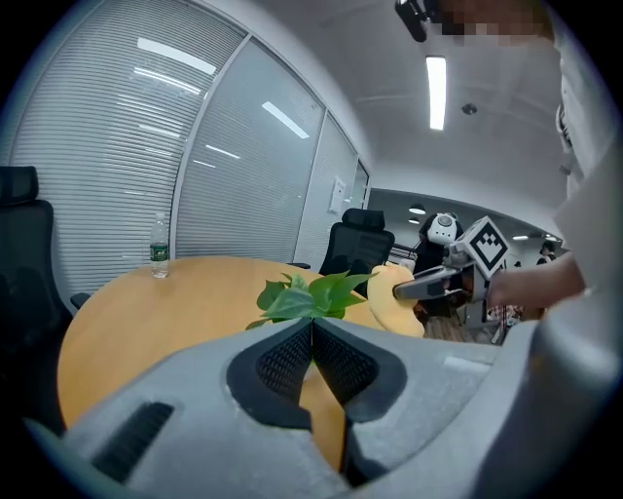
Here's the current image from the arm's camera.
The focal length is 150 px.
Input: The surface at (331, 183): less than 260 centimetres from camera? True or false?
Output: True
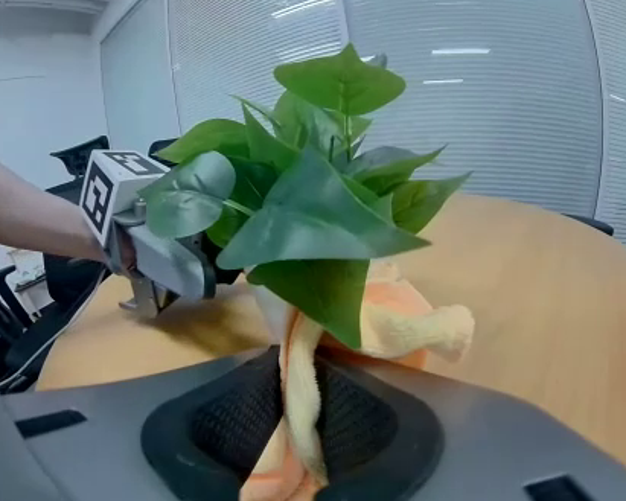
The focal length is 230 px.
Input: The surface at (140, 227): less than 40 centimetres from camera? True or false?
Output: True
